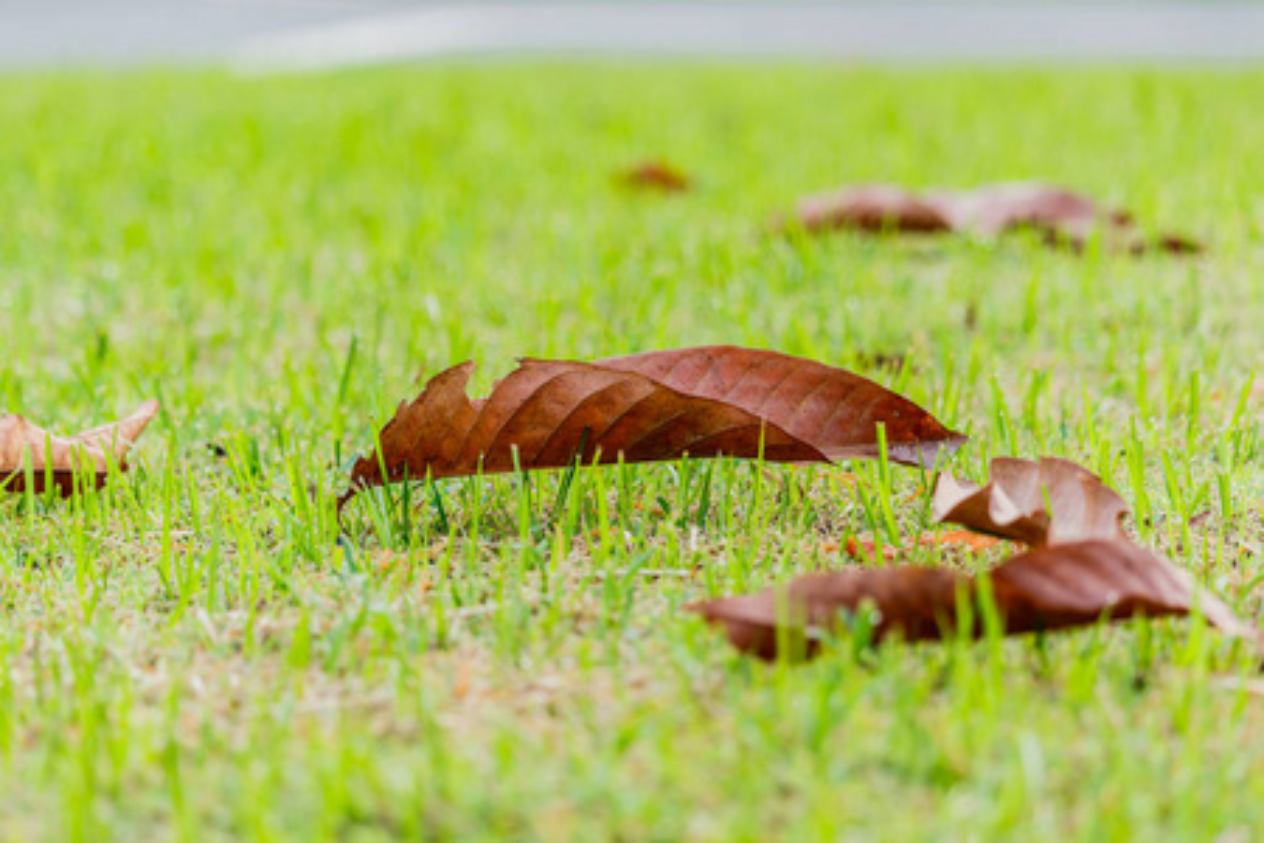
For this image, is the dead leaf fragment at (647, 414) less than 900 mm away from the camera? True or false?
True.
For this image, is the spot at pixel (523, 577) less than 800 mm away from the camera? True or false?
True.
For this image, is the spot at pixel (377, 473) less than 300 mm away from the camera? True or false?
False.
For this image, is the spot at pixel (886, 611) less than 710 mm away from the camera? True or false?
True.
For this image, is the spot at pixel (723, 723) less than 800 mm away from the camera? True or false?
True.
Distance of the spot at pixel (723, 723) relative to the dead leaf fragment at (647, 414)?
~127 mm.
